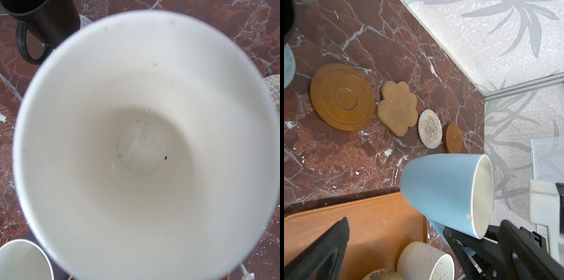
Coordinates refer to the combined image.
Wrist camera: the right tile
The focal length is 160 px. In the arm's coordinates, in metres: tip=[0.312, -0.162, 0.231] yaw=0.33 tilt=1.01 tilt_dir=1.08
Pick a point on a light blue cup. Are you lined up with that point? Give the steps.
Light blue cup: pixel (444, 191)
Where the gripper would land if it went straight down: (309, 191)
Offset right in the picture ≈ 0.068 m
Offset up in the picture ≈ 0.011 m
Picture right, in the arm's axes = (cos(yaw), sin(yaw)) = (cos(0.33), sin(0.33)) = (0.946, 0.324)
Picture up, in the arm's axes = (-sin(yaw), cos(yaw)) = (-0.324, 0.946)
Move = offset right × picture right + offset up × picture up = 0.068 × (0.946, 0.324) + 0.011 × (-0.324, 0.946) = (0.061, 0.032) m
New position = tip + move = (0.312, -0.162) + (0.061, 0.032) = (0.373, -0.130) m
Distance to move = √(0.061² + 0.032²) = 0.069 m
Lined up (within 0.02 m)? 0.069 ≥ 0.02, so no
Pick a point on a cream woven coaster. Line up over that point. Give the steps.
Cream woven coaster: pixel (429, 128)
Where the gripper would land if it went straight down: (309, 191)
Offset right in the picture ≈ 0.278 m
Offset up in the picture ≈ 0.133 m
Picture right, in the arm's axes = (cos(yaw), sin(yaw)) = (cos(0.33), sin(0.33)) = (0.946, 0.324)
Picture up, in the arm's axes = (-sin(yaw), cos(yaw)) = (-0.324, 0.946)
Move = offset right × picture right + offset up × picture up = 0.278 × (0.946, 0.324) + 0.133 × (-0.324, 0.946) = (0.220, 0.216) m
New position = tip + move = (0.312, -0.162) + (0.220, 0.216) = (0.532, 0.054) m
Distance to move = √(0.220² + 0.216²) = 0.308 m
Lined up to begin with (within 0.02 m)? 0.308 ≥ 0.02, so no
